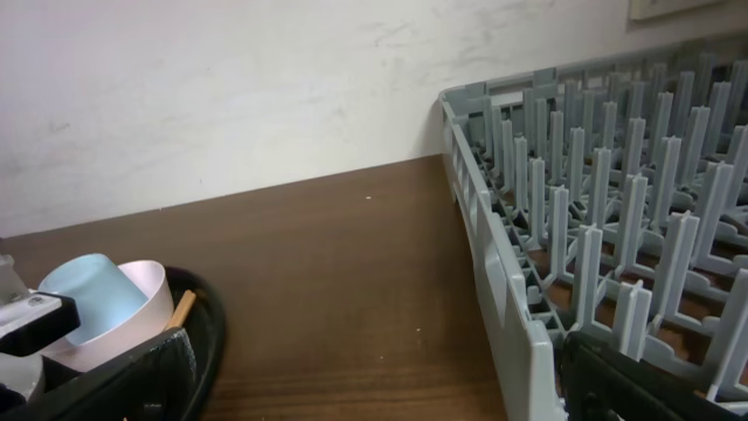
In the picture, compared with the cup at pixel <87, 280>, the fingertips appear lower.
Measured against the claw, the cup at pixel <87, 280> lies left.
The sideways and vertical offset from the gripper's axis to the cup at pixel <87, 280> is 24.7 cm to the left and 12.0 cm down.
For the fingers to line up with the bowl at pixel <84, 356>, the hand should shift 24.3 cm to the left.
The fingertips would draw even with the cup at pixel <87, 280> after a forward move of 19.6 cm.
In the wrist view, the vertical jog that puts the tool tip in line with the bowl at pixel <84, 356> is 17.4 cm down.
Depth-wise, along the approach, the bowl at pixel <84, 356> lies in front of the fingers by 16.3 cm.
